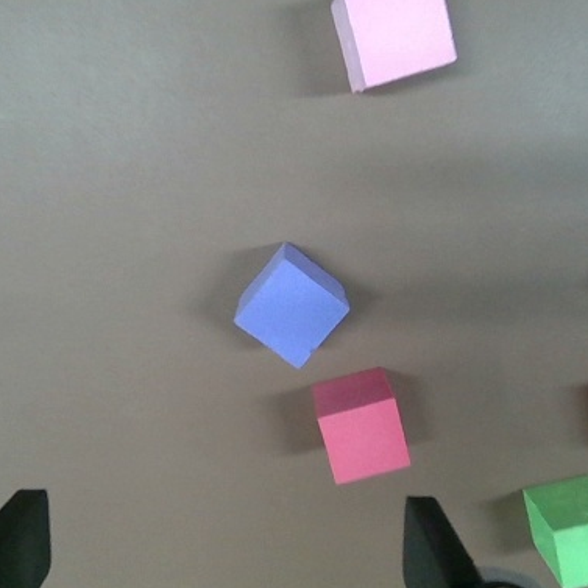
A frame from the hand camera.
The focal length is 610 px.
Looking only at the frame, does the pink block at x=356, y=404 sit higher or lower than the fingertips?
Higher
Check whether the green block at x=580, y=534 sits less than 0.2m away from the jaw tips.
No
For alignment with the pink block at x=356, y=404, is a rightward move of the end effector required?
Yes
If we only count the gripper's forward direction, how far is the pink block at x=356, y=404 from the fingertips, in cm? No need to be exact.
29
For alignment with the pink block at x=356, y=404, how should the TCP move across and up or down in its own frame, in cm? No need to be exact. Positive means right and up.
8, -4
